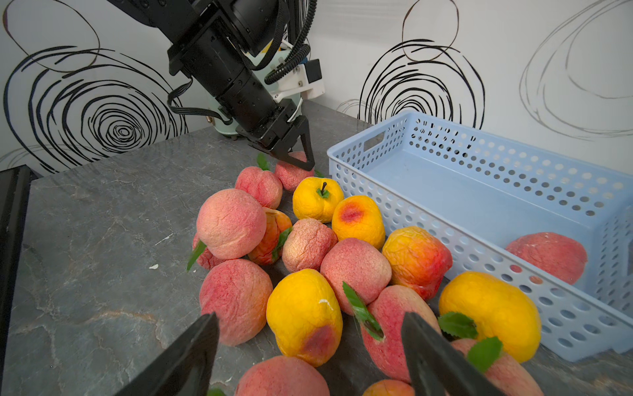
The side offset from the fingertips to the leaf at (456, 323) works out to five inches right.
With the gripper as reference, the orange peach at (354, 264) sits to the right.
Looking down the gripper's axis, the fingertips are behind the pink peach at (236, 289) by three inches.
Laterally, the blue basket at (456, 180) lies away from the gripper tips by eleven inches right.
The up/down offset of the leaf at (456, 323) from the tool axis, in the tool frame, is three inches down.
